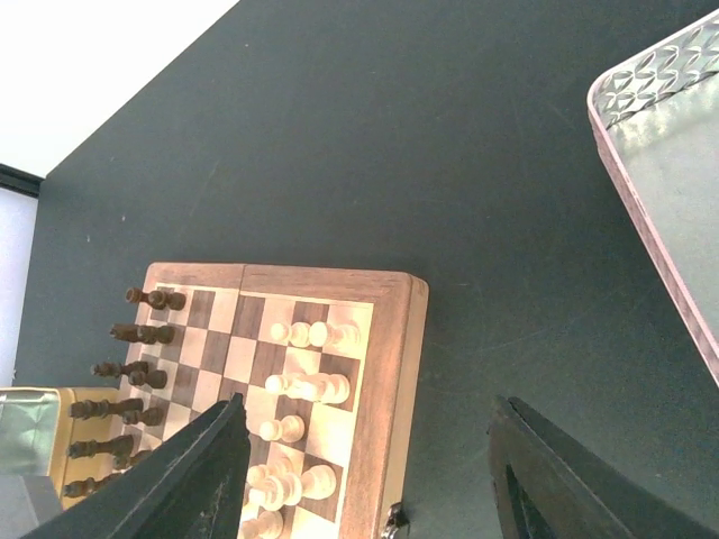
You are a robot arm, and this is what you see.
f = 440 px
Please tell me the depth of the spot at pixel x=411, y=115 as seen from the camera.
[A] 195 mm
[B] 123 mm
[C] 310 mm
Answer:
C
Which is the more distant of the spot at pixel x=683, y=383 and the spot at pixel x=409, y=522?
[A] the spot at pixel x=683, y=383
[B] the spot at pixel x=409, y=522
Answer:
B
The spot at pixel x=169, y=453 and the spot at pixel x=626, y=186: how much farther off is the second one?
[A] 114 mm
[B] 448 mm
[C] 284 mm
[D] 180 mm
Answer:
A
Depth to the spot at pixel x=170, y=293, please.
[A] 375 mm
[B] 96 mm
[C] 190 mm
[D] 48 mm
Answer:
A
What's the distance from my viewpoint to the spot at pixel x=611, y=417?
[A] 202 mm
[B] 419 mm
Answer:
A
